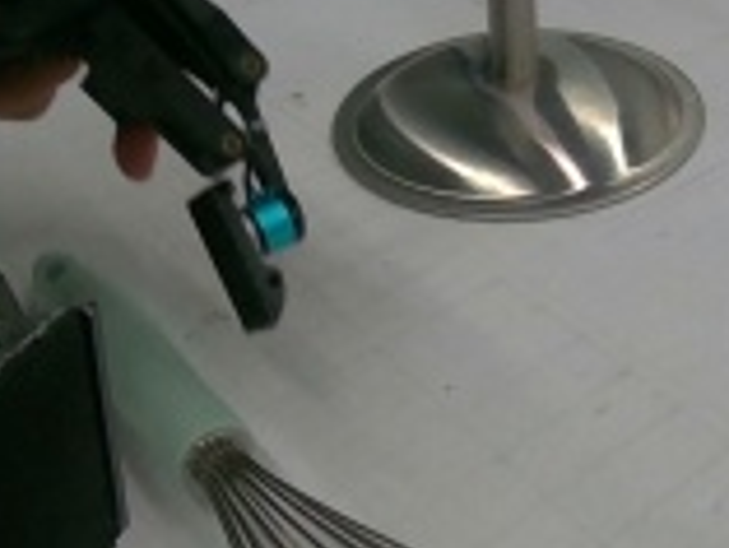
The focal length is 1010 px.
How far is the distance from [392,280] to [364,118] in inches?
4.09

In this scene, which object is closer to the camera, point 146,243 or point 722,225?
point 722,225

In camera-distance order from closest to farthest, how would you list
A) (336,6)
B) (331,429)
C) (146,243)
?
(331,429)
(146,243)
(336,6)

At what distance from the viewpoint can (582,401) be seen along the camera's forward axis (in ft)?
0.90

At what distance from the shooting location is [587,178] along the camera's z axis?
13.92 inches

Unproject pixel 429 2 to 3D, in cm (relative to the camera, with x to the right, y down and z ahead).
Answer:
(3.4, -13.5, 50.4)

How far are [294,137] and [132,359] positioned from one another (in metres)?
0.16

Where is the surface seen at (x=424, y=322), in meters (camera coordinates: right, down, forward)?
(0.020, 0.015, 0.312)

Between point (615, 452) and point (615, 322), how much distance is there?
52 mm

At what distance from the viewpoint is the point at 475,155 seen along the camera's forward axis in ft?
1.22

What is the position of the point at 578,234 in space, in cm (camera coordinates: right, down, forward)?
(7.3, -1.3, 33.6)

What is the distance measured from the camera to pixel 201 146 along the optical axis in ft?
0.85

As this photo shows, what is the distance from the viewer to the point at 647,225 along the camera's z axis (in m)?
0.33

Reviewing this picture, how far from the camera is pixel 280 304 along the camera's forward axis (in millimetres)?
266

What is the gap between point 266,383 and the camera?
0.30m

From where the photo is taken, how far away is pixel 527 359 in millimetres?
291

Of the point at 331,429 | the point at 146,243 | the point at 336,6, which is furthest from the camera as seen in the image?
the point at 336,6

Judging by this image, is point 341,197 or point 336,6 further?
point 336,6

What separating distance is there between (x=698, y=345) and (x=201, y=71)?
0.16 meters

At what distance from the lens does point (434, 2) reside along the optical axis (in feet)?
1.65

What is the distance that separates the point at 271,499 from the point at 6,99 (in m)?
0.12

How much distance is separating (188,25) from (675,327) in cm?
16.0
